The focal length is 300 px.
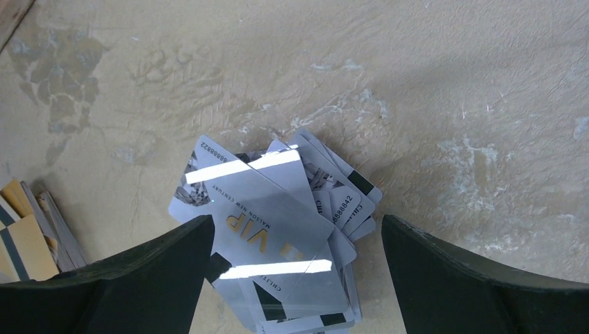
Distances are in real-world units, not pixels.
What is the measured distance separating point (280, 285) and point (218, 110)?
0.11 meters

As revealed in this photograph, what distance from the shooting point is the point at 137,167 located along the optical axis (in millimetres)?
220

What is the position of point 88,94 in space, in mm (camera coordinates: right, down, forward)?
(-160, -57, 225)

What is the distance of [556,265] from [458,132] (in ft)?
0.26

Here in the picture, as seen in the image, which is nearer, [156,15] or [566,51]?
[566,51]

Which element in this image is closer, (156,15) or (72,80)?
(156,15)

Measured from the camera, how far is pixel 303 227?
15.0cm

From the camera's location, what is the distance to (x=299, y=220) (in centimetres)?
15.0

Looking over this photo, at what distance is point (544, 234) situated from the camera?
5.69 inches

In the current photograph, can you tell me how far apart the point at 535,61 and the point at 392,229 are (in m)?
0.10

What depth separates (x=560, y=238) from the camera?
0.468ft

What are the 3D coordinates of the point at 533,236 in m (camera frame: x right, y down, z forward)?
(0.114, 0.032, 0.146)

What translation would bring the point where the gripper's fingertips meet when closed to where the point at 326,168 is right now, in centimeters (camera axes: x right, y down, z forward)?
(1.5, -2.7, 0.1)

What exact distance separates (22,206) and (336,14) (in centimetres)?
27.3

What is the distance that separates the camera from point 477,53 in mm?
143

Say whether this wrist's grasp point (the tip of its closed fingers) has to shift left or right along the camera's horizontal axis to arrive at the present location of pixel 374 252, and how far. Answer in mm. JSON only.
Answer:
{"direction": "right", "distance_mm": 45}

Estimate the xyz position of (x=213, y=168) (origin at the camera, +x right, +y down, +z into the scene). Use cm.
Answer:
(-4.6, -0.1, 16.1)

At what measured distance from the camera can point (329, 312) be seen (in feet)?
0.50

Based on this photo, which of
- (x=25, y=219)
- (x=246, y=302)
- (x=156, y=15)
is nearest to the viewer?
(x=246, y=302)

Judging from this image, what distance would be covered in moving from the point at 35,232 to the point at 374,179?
0.25 meters

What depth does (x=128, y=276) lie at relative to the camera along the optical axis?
7.5 cm

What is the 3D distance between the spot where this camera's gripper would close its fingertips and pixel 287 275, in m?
0.03

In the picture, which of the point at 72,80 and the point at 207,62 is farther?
the point at 72,80

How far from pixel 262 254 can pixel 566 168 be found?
5.98 inches

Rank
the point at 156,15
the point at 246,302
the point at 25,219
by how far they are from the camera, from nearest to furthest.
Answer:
1. the point at 246,302
2. the point at 156,15
3. the point at 25,219

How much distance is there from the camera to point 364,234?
5.89 inches

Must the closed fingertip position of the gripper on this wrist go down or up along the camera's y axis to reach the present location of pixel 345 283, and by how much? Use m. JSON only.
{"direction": "down", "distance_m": 0.031}
